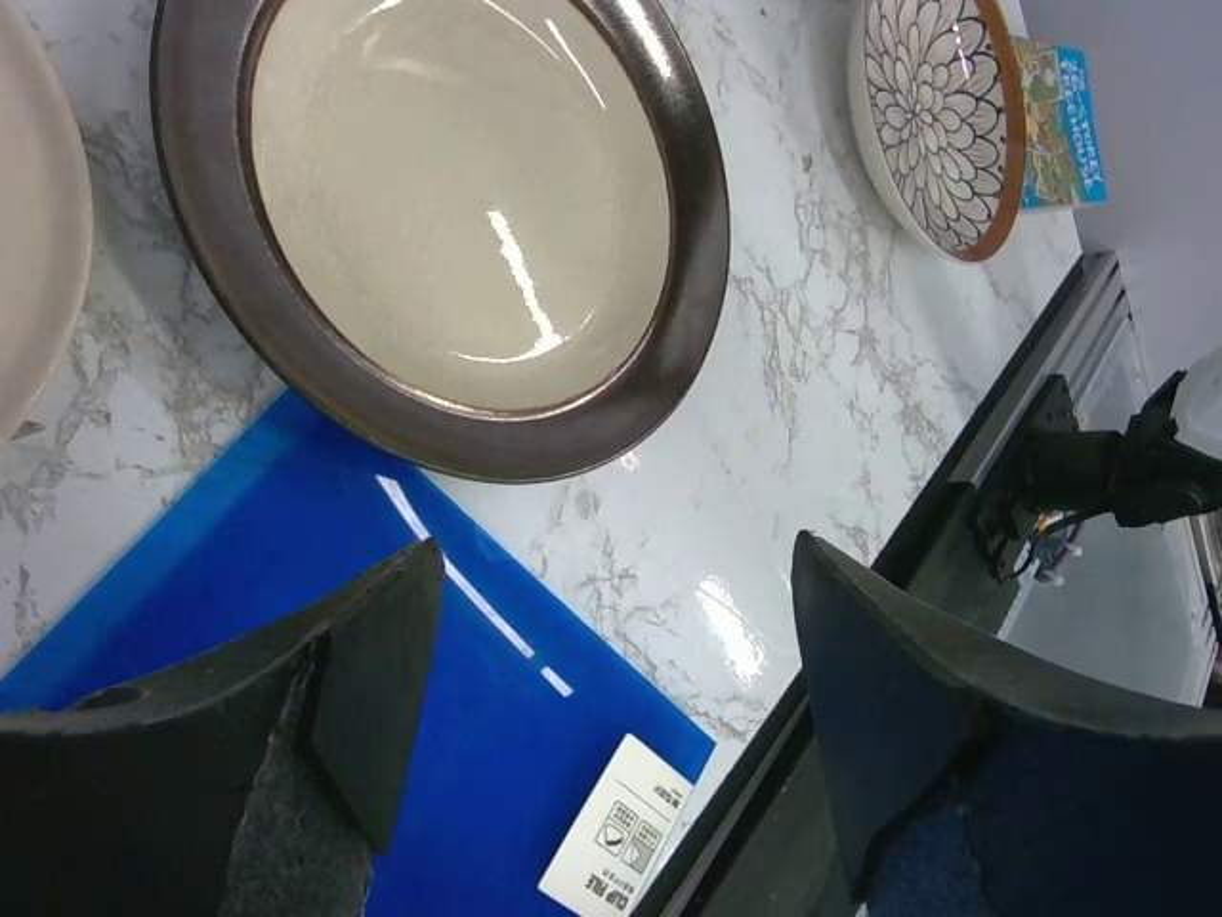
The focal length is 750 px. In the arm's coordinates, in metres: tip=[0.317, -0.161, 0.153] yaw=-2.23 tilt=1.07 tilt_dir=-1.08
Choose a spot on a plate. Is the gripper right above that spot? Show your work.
Plate: pixel (44, 172)
Spot straight below the gripper: (374, 532)
Offset right in the image ~ -0.096 m
Offset up in the image ~ 0.100 m
Image right, in the arm's axes = (cos(yaw), sin(yaw)) = (cos(-2.23), sin(-2.23)) = (-0.612, -0.790)
Image up, in the arm's axes = (-sin(yaw), cos(yaw)) = (0.790, -0.612)
Move = offset right * image right + offset up * image up = -0.096 * (-0.612, -0.790) + 0.100 * (0.790, -0.612) = (0.138, 0.015) m
New position = tip + move = (0.317, -0.161) + (0.138, 0.015) = (0.455, -0.146) m
Length of the move = sqrt(0.138**2 + 0.015**2) = 0.139 m
Lined up (within 0.02 m)? 0.139 >= 0.02, so no
